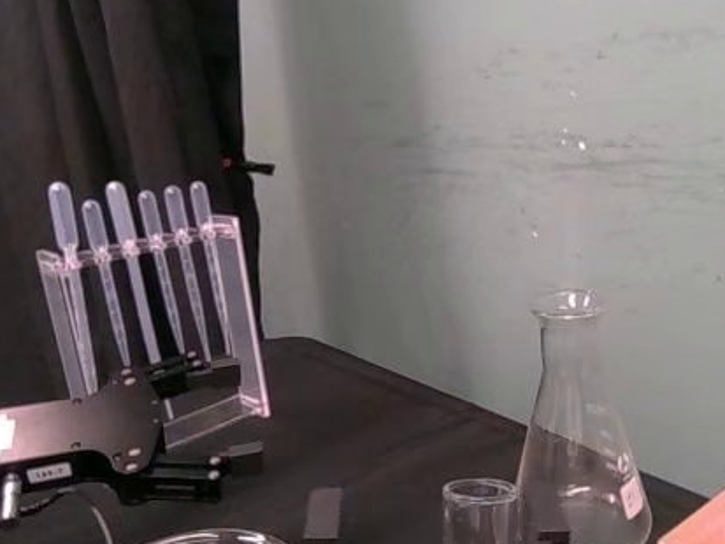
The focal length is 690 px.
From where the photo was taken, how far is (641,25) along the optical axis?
0.682 metres

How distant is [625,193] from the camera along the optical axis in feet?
2.452

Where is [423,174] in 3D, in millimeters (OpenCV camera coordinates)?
(93, -146, 1034)

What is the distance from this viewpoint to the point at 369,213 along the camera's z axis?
118.4 cm

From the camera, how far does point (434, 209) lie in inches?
40.69

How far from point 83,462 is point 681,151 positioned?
60.3 centimetres

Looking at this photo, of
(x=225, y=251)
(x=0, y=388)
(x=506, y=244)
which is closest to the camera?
(x=225, y=251)

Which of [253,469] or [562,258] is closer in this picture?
[253,469]

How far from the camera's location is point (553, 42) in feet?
2.558

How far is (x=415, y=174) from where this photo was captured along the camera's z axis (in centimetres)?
105.5

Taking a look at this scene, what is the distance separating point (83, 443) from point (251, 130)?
1.178 meters

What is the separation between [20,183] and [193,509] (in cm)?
76.7

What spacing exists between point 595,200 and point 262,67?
0.817 m

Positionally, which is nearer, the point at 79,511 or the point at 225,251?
the point at 79,511

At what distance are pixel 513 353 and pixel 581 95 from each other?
37.4 centimetres

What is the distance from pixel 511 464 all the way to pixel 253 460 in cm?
22.2

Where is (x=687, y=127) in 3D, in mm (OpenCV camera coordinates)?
(322, -144, 668)

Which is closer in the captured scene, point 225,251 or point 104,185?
point 225,251

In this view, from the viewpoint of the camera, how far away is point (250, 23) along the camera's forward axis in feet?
4.510

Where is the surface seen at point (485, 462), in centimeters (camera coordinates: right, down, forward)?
(9.3, 14.5, 52.1)

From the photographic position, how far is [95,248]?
55.9 centimetres

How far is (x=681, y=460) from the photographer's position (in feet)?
2.523

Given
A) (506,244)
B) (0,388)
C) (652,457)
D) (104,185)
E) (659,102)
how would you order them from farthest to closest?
(0,388) > (104,185) > (506,244) > (652,457) > (659,102)
